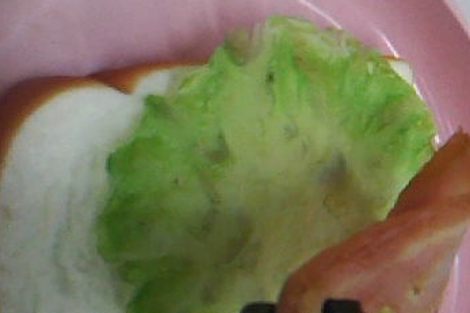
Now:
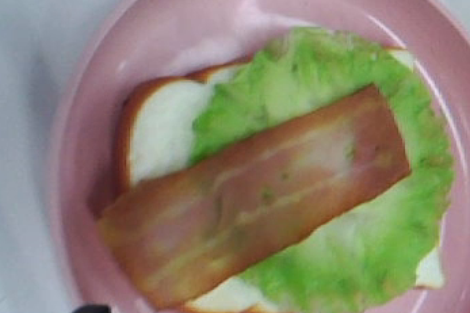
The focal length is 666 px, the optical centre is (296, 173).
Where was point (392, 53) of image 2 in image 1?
[391, 64]
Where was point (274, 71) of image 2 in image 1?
[238, 80]
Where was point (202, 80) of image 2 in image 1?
[125, 87]
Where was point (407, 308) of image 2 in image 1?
out of view
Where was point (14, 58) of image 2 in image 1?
out of view
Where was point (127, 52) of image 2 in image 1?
out of view
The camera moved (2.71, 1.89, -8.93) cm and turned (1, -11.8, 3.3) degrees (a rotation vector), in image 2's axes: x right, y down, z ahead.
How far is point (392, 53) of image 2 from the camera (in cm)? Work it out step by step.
Same point in image 1: (391, 64)
Lens distortion: small
Without the rotation = (391, 64) rotated by (-1, 11.8, -3.3) degrees = (530, 61)
Disparity in x = 530 - 392 = 138 px
Pixels from centre = 530 - 296 = 234 px
Depth = (focal length * move right - pixels from centre * move ahead) / disparity = (666 * 2.71 - 234 * (-8.93)) / 138 = (1804.86 - (-2089.62)) / 138 = 3894.48 / 138 = 28.2 cm
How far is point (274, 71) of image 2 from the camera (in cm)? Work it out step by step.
Same point in image 1: (238, 80)
Lens distortion: small
Without the rotation = (238, 80) rotated by (-1, 11.8, -3.3) degrees = (371, 91)
Disparity in x = 371 - 274 = 97 px
Pixels from centre = 371 - 296 = 75 px
Depth = (focal length * move right - pixels from centre * move ahead) / disparity = (666 * 2.71 - 75 * (-8.93)) / 97 = (1804.86 - (-669.75)) / 97 = 2474.61 / 97 = 25.5 cm
